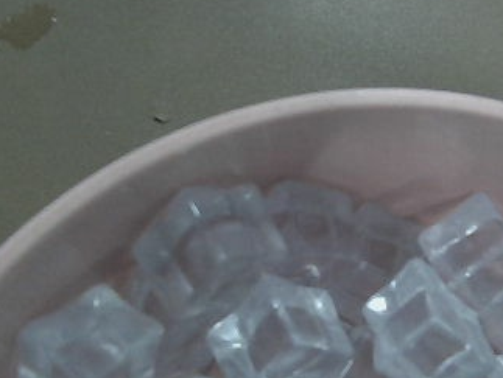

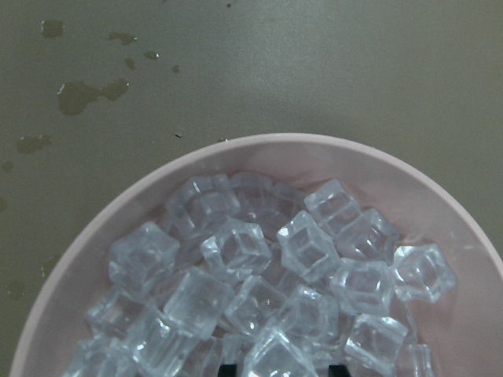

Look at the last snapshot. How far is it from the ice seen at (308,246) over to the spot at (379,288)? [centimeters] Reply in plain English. Straight-line distance, the ice seen at (308,246) to the spot at (379,288): 3.9 centimeters.
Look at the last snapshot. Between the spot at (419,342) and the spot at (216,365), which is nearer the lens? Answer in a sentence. Of the spot at (216,365) and the spot at (419,342), nearest the camera position is the spot at (216,365).
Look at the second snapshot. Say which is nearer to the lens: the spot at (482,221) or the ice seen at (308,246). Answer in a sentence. Between the spot at (482,221) and the ice seen at (308,246), the one that comes first in depth is the ice seen at (308,246).
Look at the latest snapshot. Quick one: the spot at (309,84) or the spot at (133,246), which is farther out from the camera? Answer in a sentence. Comparing how far the spot at (133,246) and the spot at (309,84) are from the camera, the farther is the spot at (309,84).
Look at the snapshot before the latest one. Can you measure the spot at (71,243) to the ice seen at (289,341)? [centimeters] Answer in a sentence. The actual distance between the spot at (71,243) and the ice seen at (289,341) is close to 5.0 centimeters.
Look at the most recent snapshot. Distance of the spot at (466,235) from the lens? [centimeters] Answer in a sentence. Along the camera's viewing axis, the spot at (466,235) is 15.7 centimeters out.
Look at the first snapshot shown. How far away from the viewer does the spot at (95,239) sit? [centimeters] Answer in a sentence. Along the camera's viewing axis, the spot at (95,239) is 14.3 centimeters out.
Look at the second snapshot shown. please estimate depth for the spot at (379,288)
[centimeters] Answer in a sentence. The camera depth at the spot at (379,288) is 17.1 centimeters.
